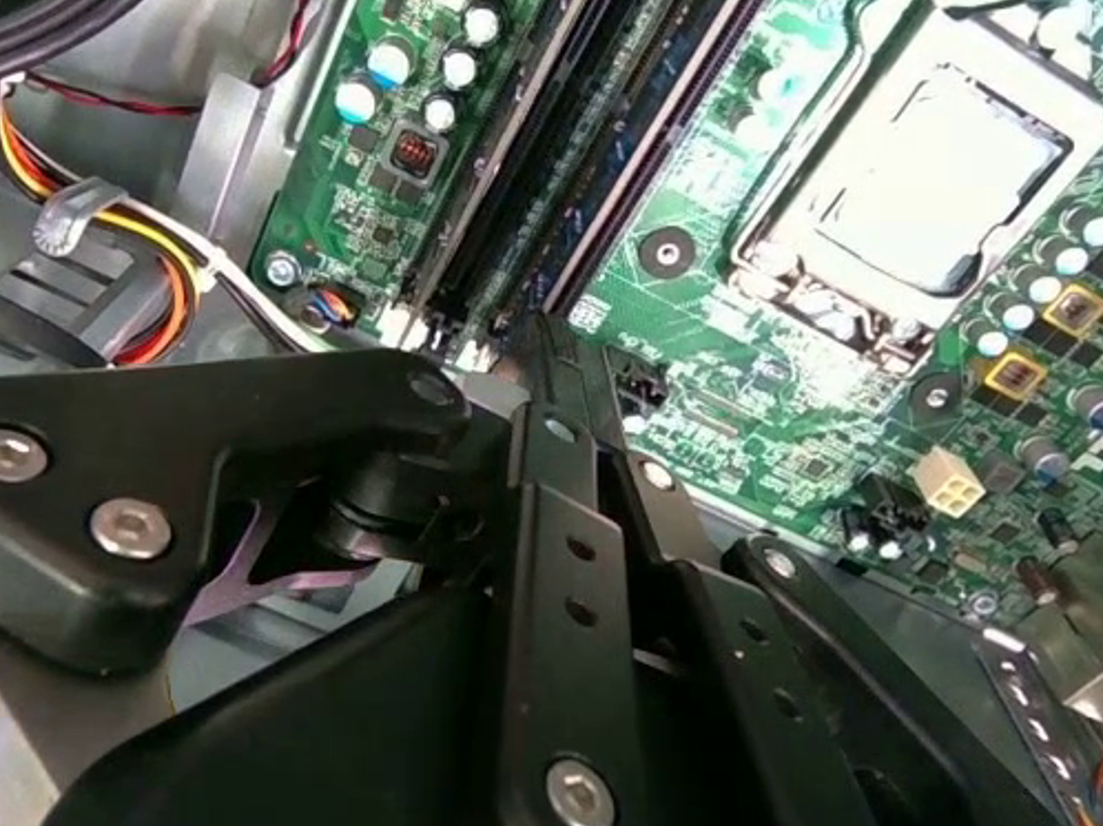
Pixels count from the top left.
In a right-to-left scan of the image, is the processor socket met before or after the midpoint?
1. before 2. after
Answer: 1. before
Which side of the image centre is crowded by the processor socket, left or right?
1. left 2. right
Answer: 2. right
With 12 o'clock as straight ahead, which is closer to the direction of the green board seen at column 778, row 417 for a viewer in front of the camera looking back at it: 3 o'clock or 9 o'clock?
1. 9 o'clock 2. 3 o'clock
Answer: 1. 9 o'clock
